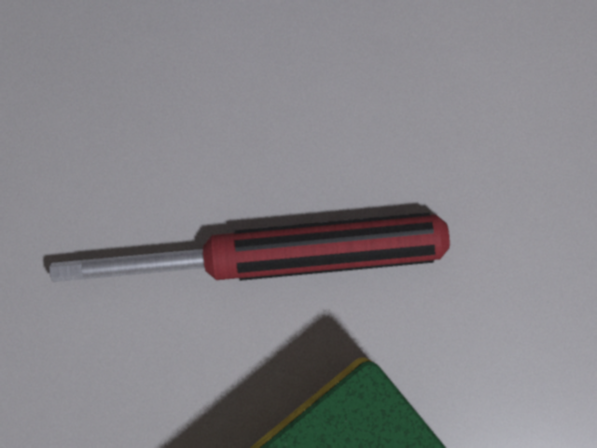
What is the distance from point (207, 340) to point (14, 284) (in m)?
0.063

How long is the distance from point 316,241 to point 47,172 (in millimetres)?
89

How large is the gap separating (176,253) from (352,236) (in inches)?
2.11

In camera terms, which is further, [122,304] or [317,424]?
[122,304]

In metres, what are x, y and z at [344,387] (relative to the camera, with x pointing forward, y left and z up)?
(0.323, -0.013, -0.045)

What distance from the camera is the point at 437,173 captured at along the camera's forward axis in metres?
0.367

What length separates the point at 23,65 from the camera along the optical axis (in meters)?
0.370

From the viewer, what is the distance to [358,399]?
1.060 ft

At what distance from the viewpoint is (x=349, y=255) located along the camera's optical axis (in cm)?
35.0

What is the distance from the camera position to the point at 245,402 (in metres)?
0.361

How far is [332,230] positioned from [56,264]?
85mm

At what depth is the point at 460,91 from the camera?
369mm

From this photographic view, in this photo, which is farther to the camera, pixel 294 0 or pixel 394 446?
pixel 294 0

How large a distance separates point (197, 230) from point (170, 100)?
4.2 cm

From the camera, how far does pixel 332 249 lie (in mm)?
350

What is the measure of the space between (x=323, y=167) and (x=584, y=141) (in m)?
0.082

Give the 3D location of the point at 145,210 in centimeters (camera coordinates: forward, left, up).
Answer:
(36.6, 4.8, 0.4)

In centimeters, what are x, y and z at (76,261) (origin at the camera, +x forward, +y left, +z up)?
(35.6, 6.8, -1.2)

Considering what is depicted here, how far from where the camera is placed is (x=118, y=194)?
36.6cm

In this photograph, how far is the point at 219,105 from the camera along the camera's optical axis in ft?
1.209

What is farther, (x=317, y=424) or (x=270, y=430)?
(x=270, y=430)
